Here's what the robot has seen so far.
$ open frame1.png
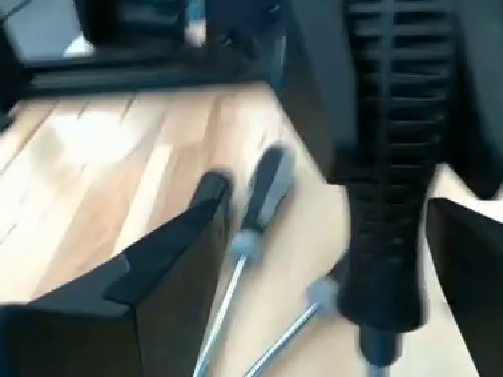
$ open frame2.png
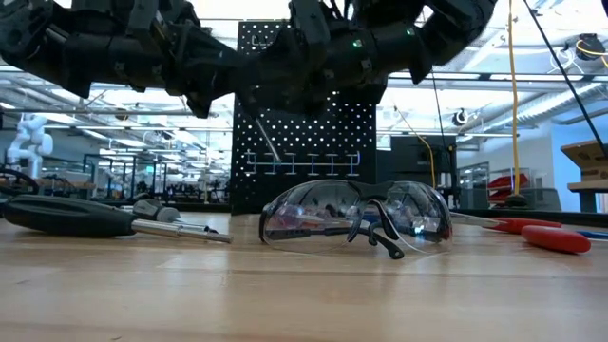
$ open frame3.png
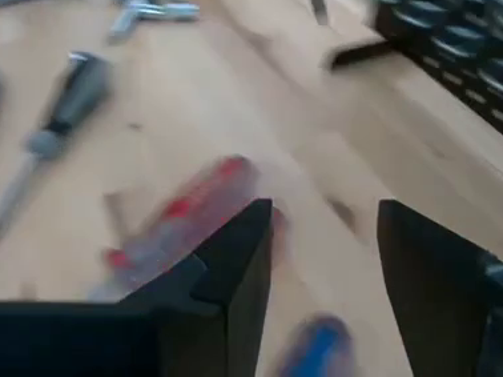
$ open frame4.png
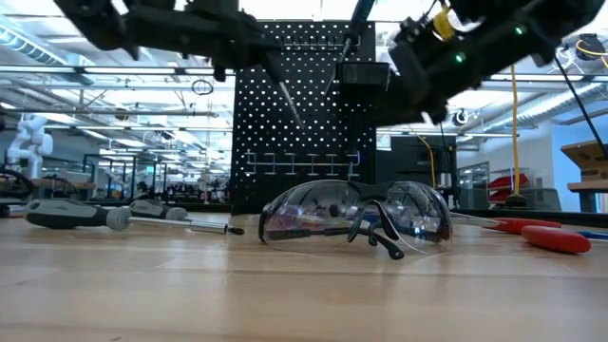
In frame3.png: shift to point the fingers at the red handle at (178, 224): 3 in to the left and 3 in down.
